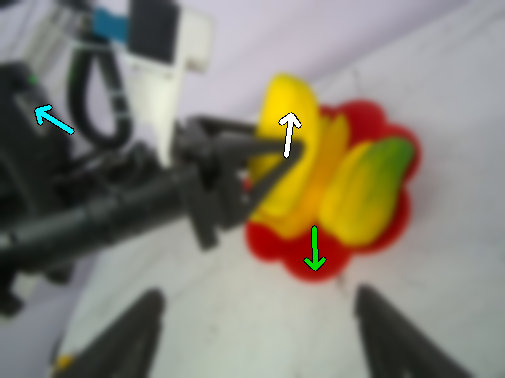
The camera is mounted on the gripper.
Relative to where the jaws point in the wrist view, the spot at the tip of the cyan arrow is 2 inches up.
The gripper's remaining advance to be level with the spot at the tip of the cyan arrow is 2 inches.
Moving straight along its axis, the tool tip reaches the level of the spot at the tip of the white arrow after 5 inches.
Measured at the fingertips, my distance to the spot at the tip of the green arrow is 7 inches.
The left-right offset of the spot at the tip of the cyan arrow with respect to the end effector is 4 inches left.
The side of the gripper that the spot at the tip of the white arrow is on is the right.
